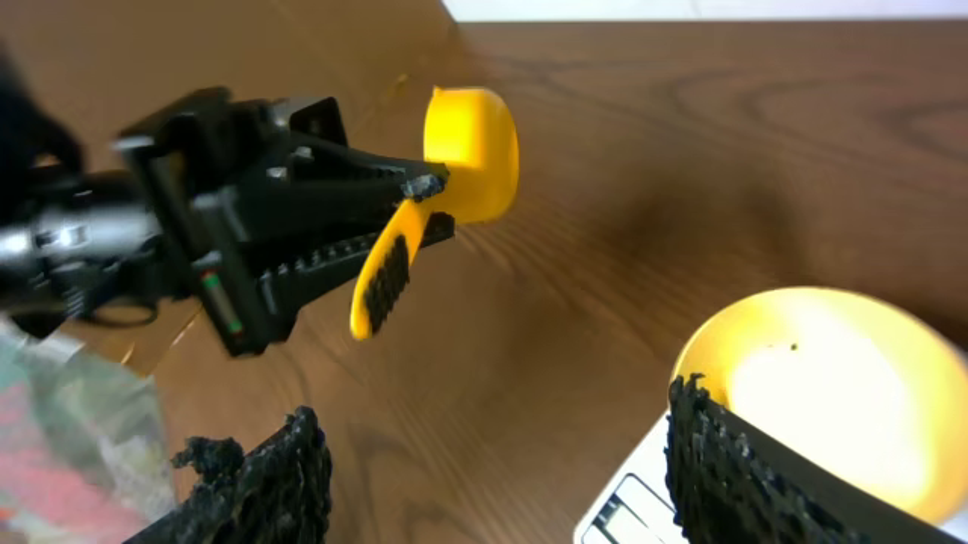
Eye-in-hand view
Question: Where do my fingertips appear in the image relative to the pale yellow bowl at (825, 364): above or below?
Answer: Below.

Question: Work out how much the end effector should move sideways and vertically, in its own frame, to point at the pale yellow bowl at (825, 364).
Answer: Right 178 millimetres, then down 78 millimetres.

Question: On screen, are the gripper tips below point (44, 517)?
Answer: No.

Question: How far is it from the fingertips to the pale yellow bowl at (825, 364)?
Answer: Around 239 millimetres.

